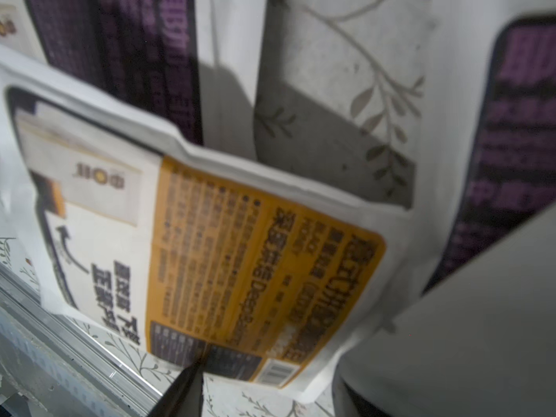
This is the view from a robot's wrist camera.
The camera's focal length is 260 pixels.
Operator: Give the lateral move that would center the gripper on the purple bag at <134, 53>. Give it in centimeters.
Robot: Measured left/right from the fingertips, the purple bag at <134, 53> sits 4 cm to the left.
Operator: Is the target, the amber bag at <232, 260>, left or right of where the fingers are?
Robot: Horizontally, the amber bag at <232, 260> is offset from the gripper to the left.
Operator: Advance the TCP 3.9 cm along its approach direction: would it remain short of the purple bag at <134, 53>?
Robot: no
